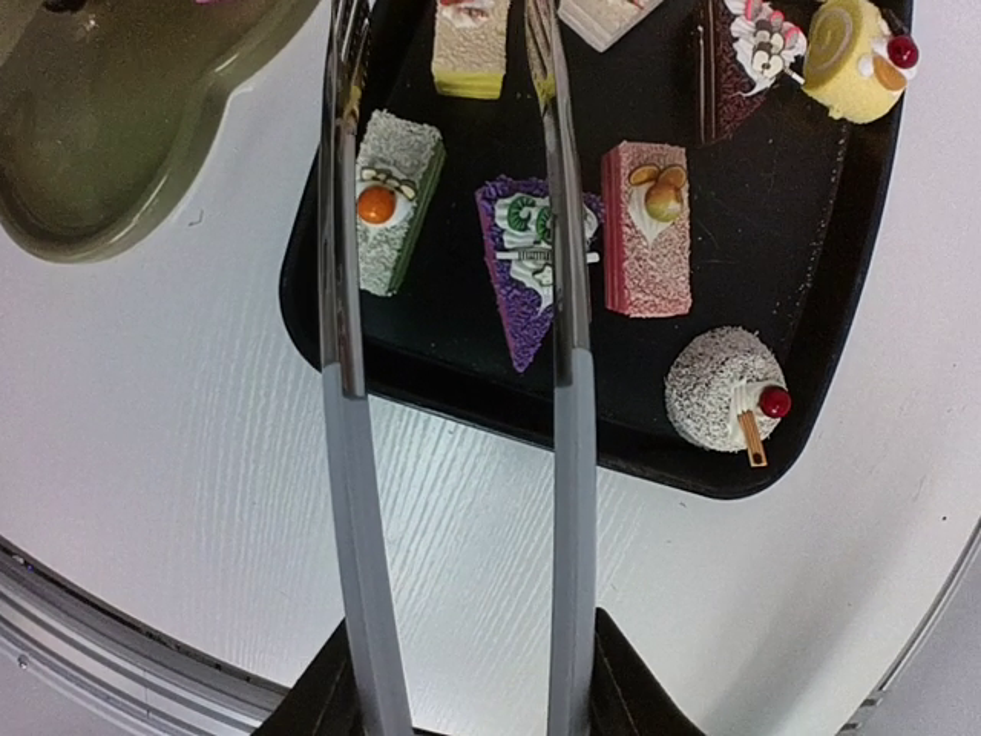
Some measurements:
In a mirror-image copy of this picture, where would the green layered cake located at 400,157 be relative to the red cherry located at 774,399: left or right?
right
If a sheet were pulled sideways across the picture so it covered the red cherry located at 774,399 before the green layered cake located at 400,157, which side would it come from, left or right?
right
